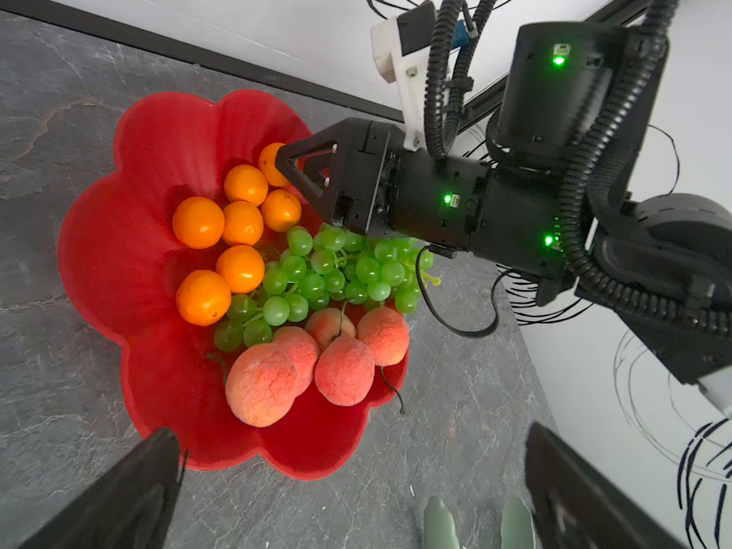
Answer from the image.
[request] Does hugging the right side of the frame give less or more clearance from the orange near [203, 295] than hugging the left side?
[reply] more
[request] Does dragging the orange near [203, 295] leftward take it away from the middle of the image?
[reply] yes
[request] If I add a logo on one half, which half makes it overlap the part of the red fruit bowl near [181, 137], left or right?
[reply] left
